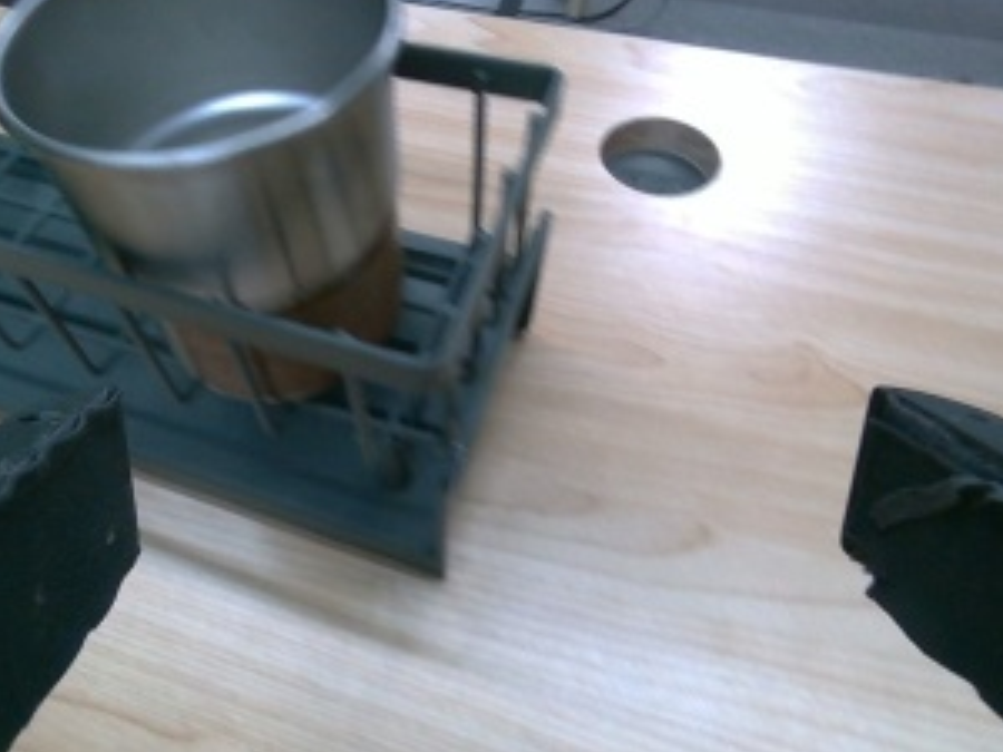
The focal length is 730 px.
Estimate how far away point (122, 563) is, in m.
0.085
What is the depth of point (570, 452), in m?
0.229
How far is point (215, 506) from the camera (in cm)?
22.3
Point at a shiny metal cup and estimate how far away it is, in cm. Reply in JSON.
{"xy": [188, 81], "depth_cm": 17.9}
